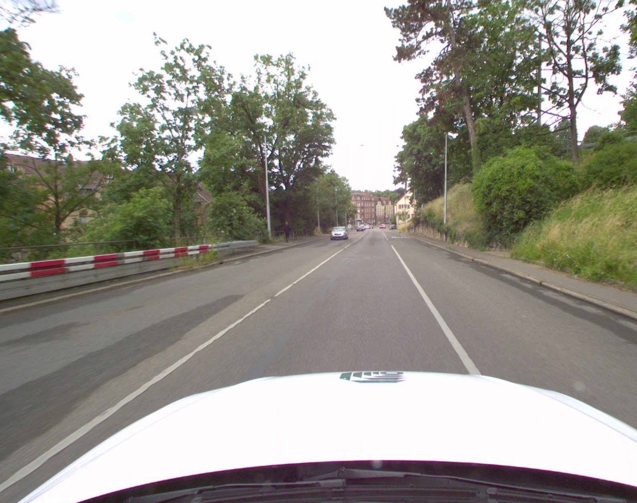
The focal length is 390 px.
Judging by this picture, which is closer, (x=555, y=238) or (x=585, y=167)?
(x=555, y=238)

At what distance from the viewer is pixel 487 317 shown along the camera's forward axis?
6032 millimetres

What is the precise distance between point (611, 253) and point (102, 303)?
11430 millimetres

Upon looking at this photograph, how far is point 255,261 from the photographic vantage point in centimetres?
1763

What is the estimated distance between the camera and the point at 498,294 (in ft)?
26.6

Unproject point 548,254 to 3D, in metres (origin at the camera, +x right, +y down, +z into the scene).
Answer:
(7.42, 0.10, 11.68)

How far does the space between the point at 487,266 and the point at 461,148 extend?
73.7 feet

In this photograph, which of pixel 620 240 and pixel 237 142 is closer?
pixel 620 240

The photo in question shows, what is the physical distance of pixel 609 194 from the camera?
15070 mm

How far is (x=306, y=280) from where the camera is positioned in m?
10.8

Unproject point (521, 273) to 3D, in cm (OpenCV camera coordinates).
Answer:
(605, 65, 1097)

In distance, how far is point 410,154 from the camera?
4882cm

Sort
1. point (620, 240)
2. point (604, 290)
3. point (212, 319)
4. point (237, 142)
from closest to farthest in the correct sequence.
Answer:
1. point (212, 319)
2. point (604, 290)
3. point (620, 240)
4. point (237, 142)

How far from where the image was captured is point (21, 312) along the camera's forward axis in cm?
798

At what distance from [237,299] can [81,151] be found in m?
24.1

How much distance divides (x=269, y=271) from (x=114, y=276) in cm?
438

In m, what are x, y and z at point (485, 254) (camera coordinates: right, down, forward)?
(8.10, 0.13, 17.97)

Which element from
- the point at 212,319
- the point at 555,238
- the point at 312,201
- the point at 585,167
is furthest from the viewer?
the point at 312,201

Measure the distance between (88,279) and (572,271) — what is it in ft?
42.1

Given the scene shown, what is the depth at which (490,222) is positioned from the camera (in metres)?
19.2

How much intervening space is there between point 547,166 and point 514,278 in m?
11.5

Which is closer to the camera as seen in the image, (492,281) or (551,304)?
(551,304)

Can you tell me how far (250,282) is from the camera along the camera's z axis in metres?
10.9
